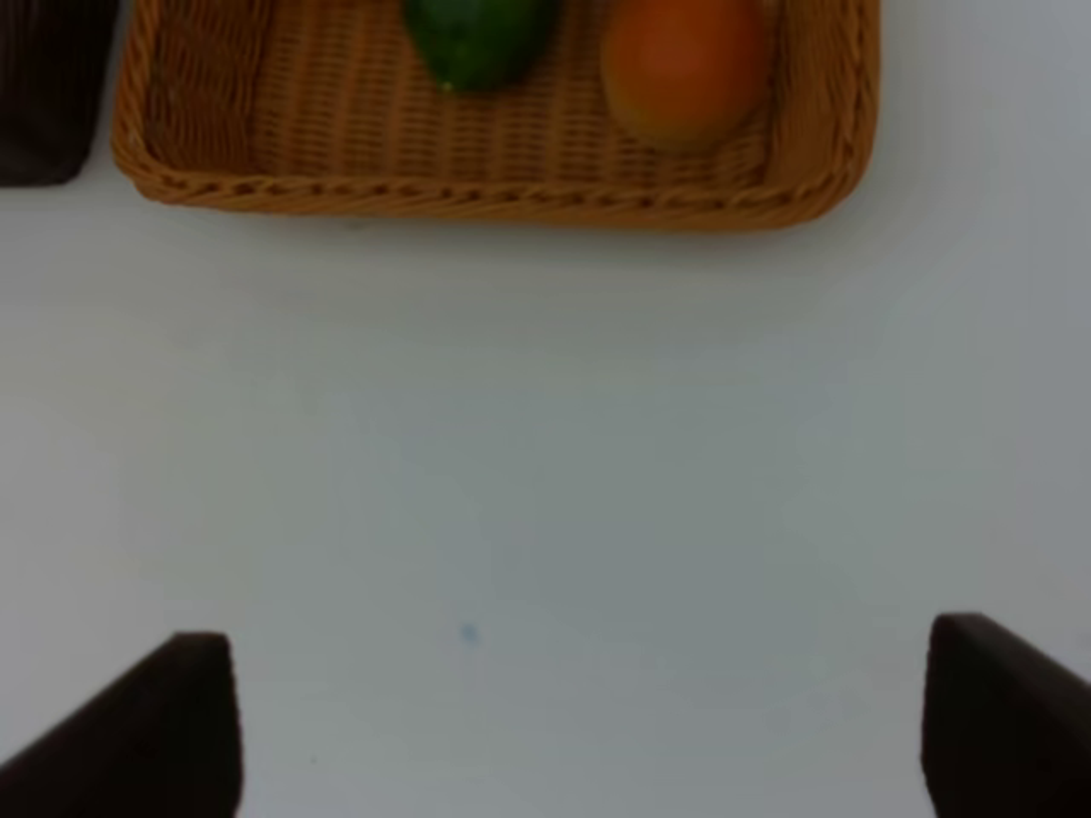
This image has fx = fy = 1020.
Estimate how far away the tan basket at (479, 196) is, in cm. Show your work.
Real span ≈ 29.3 cm
Edge pixels: (113, 115), (877, 115)
Apparent span = 877 − 113 = 764 px
Distance from the camera = focal length × real span ÷ apparent span = 1020 × 29.3 ÷ 764 = 39.1 cm
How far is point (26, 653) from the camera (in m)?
0.435
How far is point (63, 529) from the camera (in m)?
0.445
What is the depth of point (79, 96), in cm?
46.1
